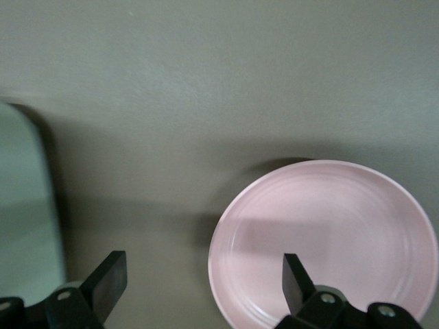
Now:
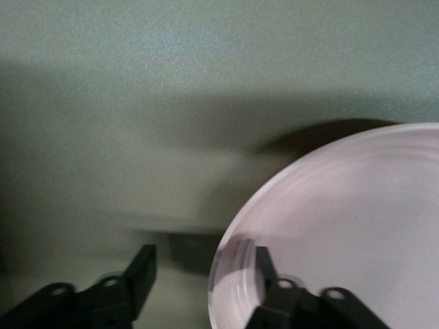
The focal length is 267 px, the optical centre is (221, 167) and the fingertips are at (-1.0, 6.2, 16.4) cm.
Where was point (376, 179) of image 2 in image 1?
[307, 191]
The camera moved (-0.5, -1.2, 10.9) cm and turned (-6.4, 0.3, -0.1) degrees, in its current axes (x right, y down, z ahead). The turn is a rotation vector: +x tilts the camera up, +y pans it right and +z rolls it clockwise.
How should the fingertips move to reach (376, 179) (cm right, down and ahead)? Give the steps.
Match in image 1: (307, 191)
Lens distortion: small
Corrected for the turn = (307, 191) rotated by (6.4, -0.3, 0.1) degrees = (305, 161)
Disparity in x = 305 − 376 = -71 px
Pixels from centre = 305 − 221 = 84 px
Depth = (focal length × move right − pixels from centre × move ahead) ÷ disparity = (267 × (-0.5) − 84 × 10.9) ÷ (-71) = (-133.5 − 915.6) ÷ (-71) = -1049.1 ÷ (-71) = 14.8 cm
Right of the camera = (x − centre x) × depth ÷ focal length = (376 − 221) × 14.8 ÷ 267 = 8.6 cm
Down from the camera = (y − centre y) × depth ÷ focal length = (179 − 167) × 14.8 ÷ 267 = 0.7 cm
Offset = (right, down, depth) − fingertips = (8.6, 0.7, 14.8) − (-1.0, 6.2, 16.4) = (9.6, -5.5, -1.6) cm
Between the fingers? no
